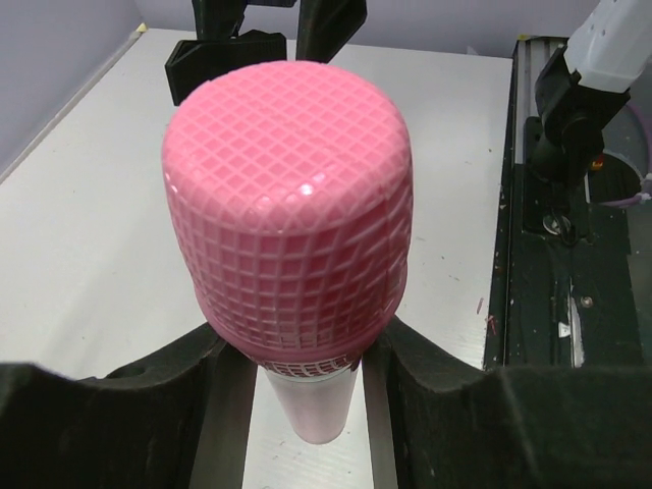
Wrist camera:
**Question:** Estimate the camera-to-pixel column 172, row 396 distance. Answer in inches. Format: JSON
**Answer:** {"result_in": 2.4}

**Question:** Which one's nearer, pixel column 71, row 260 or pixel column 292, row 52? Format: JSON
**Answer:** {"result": "pixel column 71, row 260"}

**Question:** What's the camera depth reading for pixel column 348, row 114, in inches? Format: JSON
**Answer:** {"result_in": 2.6}

